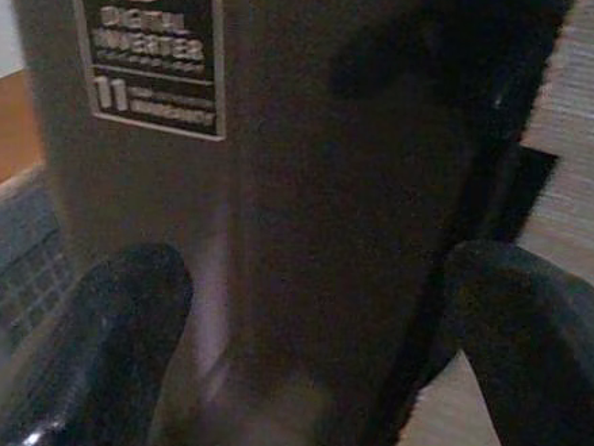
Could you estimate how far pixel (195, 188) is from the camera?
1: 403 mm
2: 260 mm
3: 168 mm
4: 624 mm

3

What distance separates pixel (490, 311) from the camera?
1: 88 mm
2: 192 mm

1

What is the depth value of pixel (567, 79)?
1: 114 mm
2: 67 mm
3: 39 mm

1

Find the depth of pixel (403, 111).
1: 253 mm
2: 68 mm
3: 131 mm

3

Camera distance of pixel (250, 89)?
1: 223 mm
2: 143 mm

2

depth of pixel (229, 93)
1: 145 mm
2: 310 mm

1

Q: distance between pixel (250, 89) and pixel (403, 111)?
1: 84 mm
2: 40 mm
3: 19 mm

2

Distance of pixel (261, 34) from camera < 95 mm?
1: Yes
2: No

2

